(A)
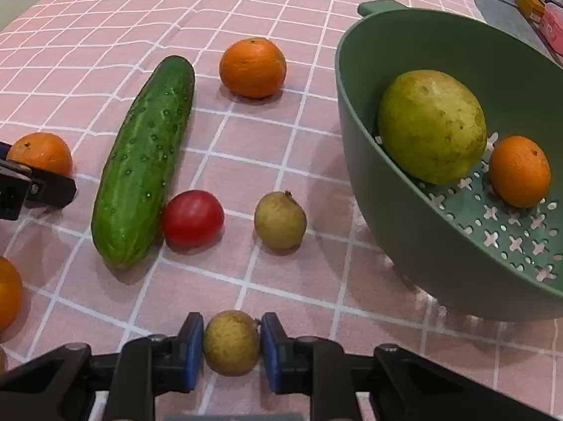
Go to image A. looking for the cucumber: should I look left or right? left
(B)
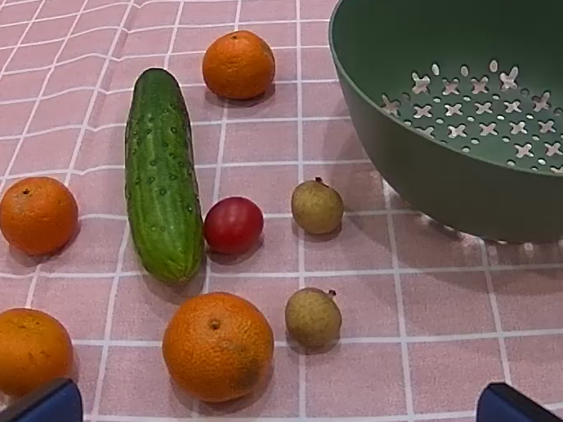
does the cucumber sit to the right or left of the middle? left
